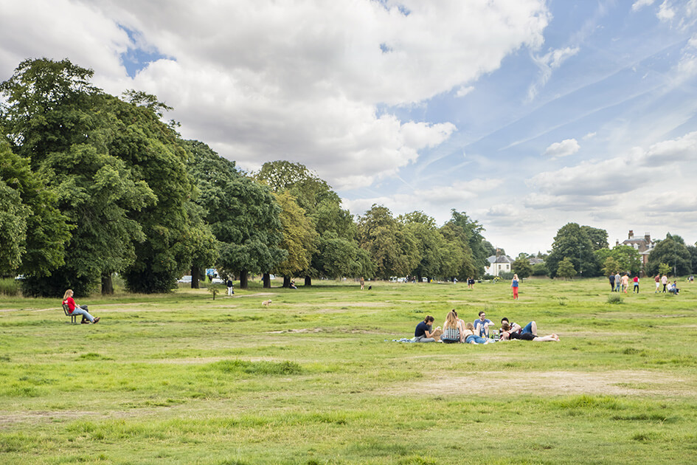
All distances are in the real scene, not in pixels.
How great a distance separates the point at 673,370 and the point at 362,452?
9.50 meters

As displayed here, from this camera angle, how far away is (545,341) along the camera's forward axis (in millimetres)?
19609

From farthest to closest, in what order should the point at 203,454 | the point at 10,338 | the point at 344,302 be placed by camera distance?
the point at 344,302 > the point at 10,338 > the point at 203,454

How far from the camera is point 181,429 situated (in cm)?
859

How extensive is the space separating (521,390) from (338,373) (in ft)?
13.5

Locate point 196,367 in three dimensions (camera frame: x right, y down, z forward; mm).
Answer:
(-3478, 3081, 14172)

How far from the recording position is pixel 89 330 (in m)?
22.8

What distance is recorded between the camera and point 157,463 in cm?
693

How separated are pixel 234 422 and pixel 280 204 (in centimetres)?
6554

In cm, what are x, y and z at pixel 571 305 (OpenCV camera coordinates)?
(1268, 416, 3512)

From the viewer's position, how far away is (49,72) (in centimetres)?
4022

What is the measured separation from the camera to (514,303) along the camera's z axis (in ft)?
126

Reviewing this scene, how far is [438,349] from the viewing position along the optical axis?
1852cm

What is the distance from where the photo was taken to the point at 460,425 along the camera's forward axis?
8.78 metres

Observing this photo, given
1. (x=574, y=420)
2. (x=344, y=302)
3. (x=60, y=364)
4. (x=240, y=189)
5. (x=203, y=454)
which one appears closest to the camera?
(x=203, y=454)

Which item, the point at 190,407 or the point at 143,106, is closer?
the point at 190,407

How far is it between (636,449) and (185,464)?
5.30 metres

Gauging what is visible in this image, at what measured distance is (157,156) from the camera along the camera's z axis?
149ft

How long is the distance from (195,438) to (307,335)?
46.5 ft

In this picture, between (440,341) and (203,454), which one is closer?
(203,454)

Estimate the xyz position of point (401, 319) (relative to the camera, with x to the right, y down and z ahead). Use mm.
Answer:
(2443, 4021, 28484)

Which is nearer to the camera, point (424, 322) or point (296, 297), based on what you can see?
point (424, 322)

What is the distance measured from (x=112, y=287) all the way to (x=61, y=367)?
3568 cm
